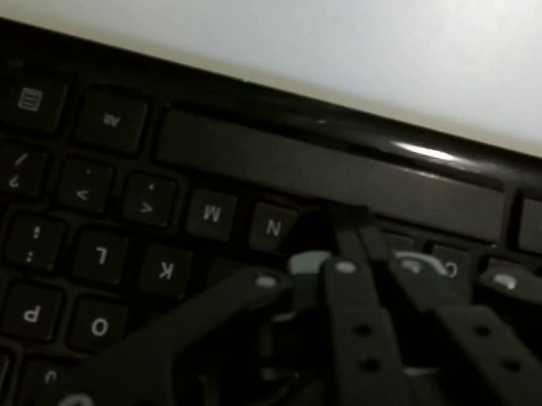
Question: To grasp the space bar, what opening width is needed?
Answer: 0.6 inches

Question: Quick question, how long is the space bar?
A: 6.5 inches
B: 4.3 inches
Answer: B

